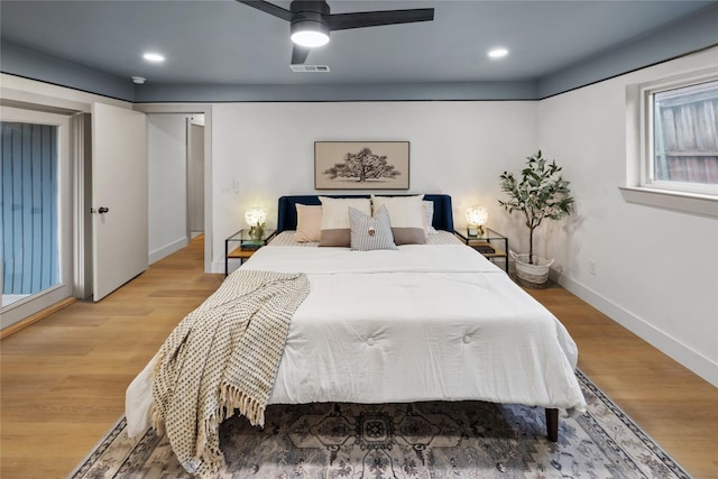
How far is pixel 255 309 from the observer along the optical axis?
216 centimetres

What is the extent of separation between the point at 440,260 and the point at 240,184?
2.93 m

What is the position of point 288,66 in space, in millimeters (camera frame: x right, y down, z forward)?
(-666, -1642, 4211)

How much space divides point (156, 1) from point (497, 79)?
3570 millimetres

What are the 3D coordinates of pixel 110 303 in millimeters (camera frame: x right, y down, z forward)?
(-2381, 613, 4246)

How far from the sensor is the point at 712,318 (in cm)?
273

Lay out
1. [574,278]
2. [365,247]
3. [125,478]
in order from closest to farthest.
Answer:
[125,478] → [365,247] → [574,278]

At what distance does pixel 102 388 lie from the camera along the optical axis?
8.65 feet

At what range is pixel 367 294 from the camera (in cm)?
240

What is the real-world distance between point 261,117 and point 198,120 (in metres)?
3.43

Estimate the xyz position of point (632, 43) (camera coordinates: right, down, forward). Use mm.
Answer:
(2124, -1526, 3445)

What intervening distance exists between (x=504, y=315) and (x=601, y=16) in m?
2.15

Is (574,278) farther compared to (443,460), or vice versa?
(574,278)

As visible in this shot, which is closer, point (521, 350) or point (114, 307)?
point (521, 350)

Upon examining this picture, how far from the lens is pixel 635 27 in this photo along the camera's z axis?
10.2 feet

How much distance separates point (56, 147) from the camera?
4.14 meters

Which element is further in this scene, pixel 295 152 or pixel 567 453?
pixel 295 152

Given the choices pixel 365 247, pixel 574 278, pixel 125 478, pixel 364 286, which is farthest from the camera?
pixel 574 278

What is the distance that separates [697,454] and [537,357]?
83 cm

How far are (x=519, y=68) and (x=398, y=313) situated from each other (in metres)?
3.36

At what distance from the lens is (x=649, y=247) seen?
3340 millimetres

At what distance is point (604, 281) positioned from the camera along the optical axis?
3.96 meters

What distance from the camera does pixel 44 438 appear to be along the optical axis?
2154 mm
